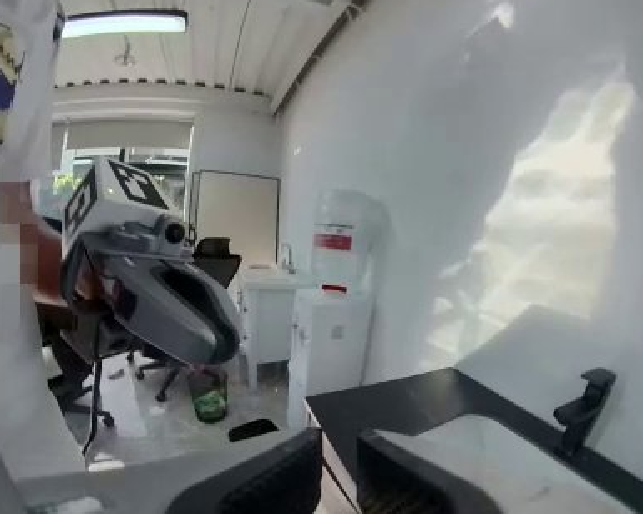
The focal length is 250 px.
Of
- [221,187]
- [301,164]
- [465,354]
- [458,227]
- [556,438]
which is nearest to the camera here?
[556,438]

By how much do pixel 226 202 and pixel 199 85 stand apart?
1733mm

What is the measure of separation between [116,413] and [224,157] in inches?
117.21

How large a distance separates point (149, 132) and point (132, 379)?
3.18m

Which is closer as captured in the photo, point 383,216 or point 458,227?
point 458,227

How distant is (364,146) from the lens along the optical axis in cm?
130.1

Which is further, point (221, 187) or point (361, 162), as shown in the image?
point (221, 187)

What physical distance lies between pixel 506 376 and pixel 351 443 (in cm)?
45.4

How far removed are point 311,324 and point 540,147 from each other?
3.128 feet

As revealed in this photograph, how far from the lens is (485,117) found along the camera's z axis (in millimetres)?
642

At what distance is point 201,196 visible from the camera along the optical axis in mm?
2825

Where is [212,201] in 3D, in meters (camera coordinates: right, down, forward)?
(-1.261, -0.673, 2.861)

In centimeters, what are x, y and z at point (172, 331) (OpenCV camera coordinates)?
(-9.3, 4.3, 13.9)

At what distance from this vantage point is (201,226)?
9.178 feet

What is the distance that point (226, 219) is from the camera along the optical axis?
9.477 feet

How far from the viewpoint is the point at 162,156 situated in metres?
3.26

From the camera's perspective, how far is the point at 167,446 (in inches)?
38.49

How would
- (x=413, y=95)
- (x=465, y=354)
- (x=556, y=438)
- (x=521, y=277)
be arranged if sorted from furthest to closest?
(x=413, y=95)
(x=465, y=354)
(x=521, y=277)
(x=556, y=438)

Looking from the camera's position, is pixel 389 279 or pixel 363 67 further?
pixel 363 67

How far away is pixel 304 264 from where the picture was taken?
2.06 metres

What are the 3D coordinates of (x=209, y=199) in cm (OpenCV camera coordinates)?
(-129.9, -69.3, 285.2)

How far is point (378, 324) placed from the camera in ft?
3.49

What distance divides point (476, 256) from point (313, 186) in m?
1.55
